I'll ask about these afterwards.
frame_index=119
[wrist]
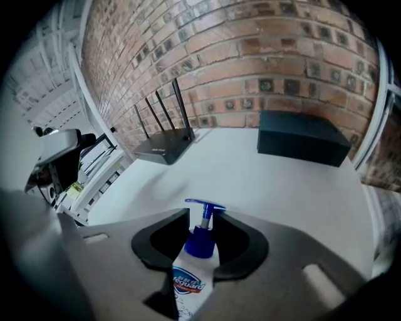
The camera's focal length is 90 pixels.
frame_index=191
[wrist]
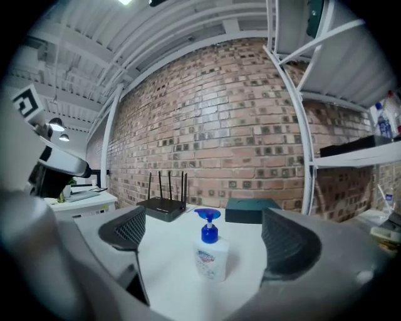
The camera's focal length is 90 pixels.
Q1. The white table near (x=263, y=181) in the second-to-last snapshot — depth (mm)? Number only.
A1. 167

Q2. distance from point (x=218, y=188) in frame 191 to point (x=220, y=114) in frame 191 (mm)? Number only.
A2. 460

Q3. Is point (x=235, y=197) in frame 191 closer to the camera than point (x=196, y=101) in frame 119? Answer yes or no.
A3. No.

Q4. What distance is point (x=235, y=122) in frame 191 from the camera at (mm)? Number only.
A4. 533

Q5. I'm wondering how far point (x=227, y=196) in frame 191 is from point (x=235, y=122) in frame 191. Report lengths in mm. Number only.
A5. 440

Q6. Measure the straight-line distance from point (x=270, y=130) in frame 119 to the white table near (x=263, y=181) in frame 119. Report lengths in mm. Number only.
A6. 110

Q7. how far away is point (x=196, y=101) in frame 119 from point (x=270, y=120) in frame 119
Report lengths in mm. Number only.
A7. 288

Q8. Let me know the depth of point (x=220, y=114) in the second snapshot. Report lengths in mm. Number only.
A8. 573

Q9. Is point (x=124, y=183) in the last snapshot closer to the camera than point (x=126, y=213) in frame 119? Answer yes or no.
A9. No.

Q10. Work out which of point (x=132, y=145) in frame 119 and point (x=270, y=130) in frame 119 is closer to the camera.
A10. point (x=270, y=130) in frame 119

